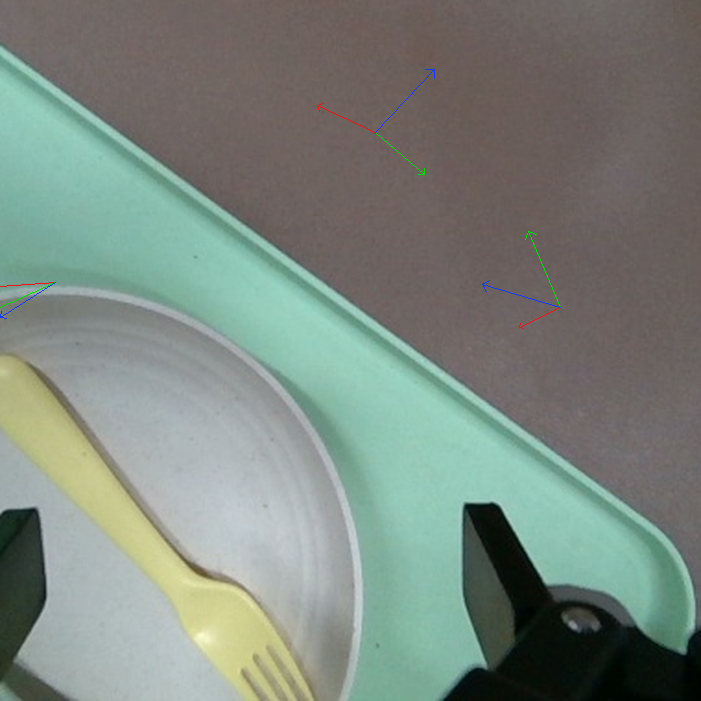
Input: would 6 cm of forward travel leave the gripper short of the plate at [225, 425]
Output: Yes.
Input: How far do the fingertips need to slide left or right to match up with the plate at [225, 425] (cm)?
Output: Left 1.5 cm.
